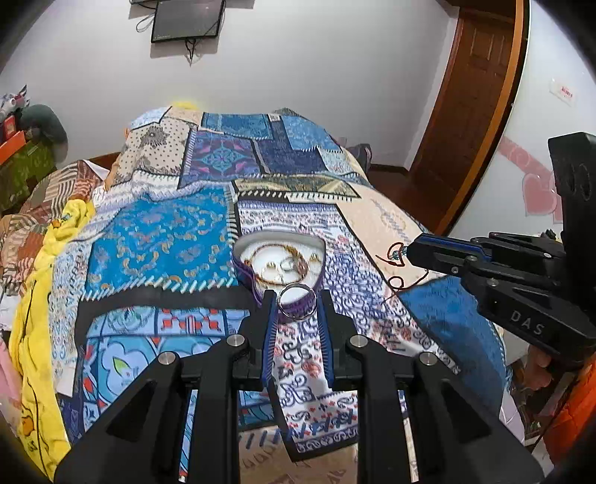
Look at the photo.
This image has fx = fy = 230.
Input: I wonder if the wooden door at x=466, y=112 is further away from the camera than the patchwork bedspread at x=168, y=242.
(A) No (B) Yes
Output: B
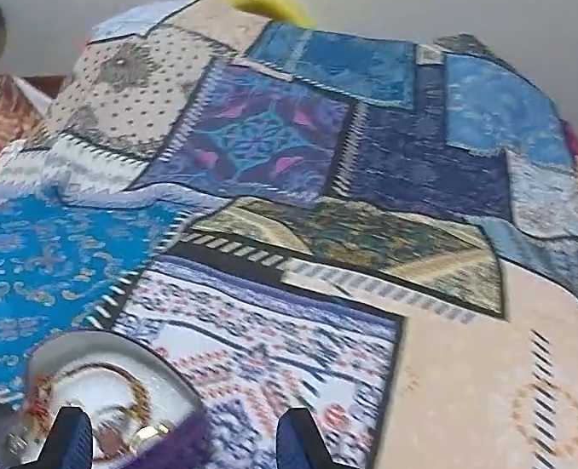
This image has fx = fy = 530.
Input: I wonder if the dish at x=107, y=403 is further away from the camera than point x=203, y=335.
(A) Yes (B) No
Output: B
